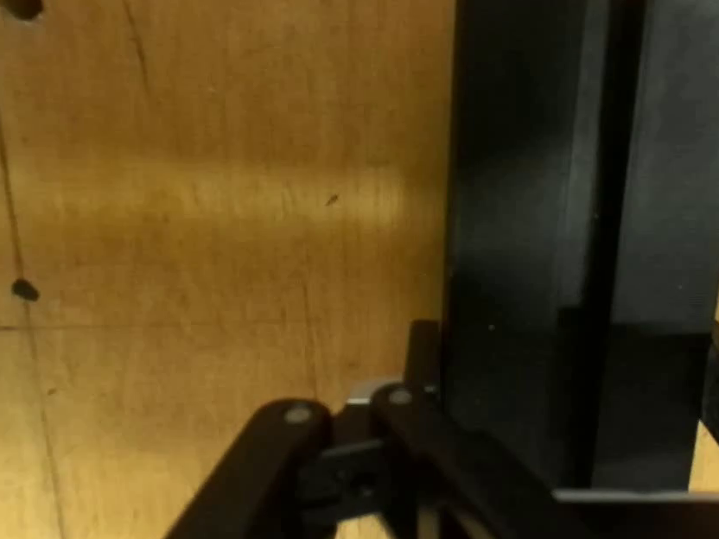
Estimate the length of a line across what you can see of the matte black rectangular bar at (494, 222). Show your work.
Physical size: about 2.5 cm
Endpoints: (448, 220), (561, 225)
Size in pixels = sqrt((561 - 448)^2 + (225 - 220)^2) = 113 px
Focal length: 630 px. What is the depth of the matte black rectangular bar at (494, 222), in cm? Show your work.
Distance from the camera = focal length * physical size / size in pixels = 630 * 2.5 / 113 = 13.9 cm
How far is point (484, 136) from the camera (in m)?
0.133
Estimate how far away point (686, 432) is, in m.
0.154
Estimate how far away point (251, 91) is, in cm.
15.8
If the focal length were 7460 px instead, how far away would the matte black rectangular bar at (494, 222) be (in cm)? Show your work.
Distance from the camera = focal length * physical size / size in pixels = 7460 * 2.5 / 113 = 165.0 cm
